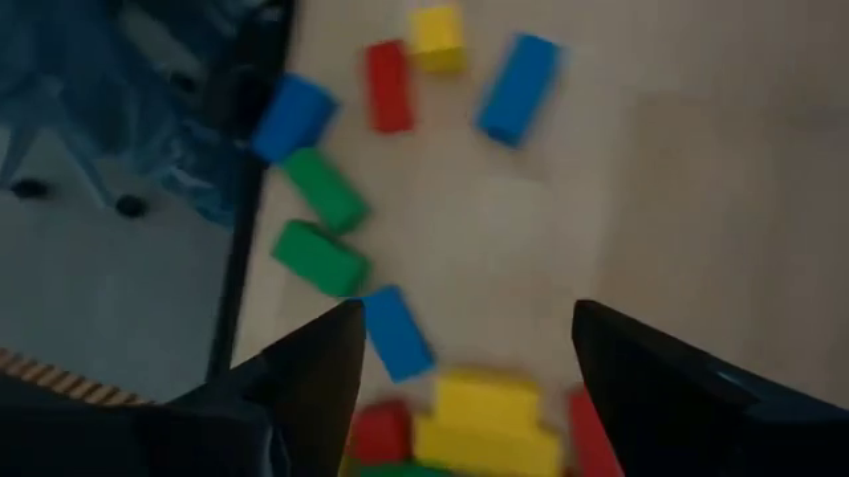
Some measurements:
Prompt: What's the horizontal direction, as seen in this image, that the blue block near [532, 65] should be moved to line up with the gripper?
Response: left

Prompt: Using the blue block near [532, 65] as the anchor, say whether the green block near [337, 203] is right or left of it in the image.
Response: left

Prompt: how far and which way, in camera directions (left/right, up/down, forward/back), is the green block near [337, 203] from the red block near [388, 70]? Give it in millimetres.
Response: left by 32 / down by 91 / back by 12

